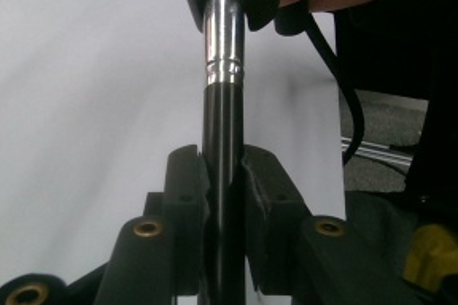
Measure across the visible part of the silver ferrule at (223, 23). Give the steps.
Physical size ≈ 1.3 cm
Edge pixels: (204, 23), (244, 23)
Size in the image = 244 - 204 = 40 px
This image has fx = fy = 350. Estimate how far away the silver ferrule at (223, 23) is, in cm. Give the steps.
Depth = focal length * physical size / size in the image = 350 * 1.3 / 40 = 11.4 cm
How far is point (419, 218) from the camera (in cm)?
31.6
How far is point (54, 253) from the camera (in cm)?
18.6
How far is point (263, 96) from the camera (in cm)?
31.0
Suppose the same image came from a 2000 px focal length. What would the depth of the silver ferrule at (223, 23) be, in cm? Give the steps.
Depth = focal length * physical size / size in the image = 2000 * 1.3 / 40 = 65.0 cm
